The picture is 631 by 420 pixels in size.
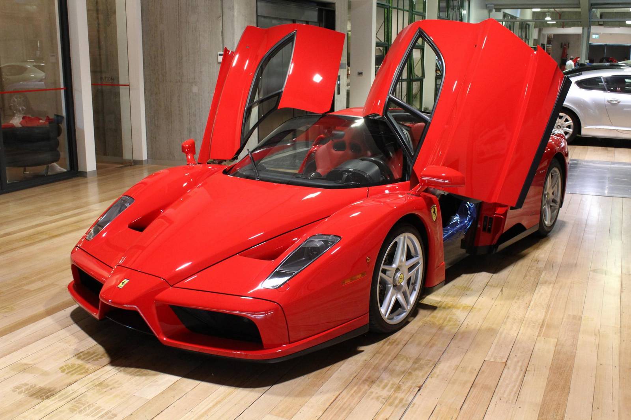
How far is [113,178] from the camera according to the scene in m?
8.24

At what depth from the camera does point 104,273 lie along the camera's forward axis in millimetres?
3127

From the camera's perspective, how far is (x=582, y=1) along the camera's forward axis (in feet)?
59.1

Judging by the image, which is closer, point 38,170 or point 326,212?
point 326,212

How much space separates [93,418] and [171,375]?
1.48 ft

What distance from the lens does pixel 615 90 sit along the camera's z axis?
1072cm

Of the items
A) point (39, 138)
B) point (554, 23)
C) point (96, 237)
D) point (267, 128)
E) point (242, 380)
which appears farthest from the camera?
point (554, 23)

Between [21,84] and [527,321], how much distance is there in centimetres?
653

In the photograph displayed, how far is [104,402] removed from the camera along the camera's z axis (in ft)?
8.74

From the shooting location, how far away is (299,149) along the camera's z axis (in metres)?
3.95

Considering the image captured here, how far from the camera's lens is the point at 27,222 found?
589cm

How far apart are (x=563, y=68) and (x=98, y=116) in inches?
627

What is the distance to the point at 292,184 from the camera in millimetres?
3568

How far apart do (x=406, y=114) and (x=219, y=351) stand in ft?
7.27

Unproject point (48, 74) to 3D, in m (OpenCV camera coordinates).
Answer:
(-3.43, -1.74, 7.89)

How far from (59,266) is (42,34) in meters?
4.42

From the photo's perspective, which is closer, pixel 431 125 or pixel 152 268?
pixel 152 268

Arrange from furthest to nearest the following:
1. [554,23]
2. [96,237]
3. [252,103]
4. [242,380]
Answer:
[554,23] > [252,103] > [96,237] > [242,380]

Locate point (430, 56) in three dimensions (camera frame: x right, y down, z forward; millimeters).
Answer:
(3479, -4653, 18688)

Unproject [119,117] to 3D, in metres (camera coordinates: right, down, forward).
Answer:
(-3.02, -1.43, 9.50)

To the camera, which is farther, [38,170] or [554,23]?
[554,23]

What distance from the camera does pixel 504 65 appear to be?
3.83 meters

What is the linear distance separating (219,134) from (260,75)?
0.56 m
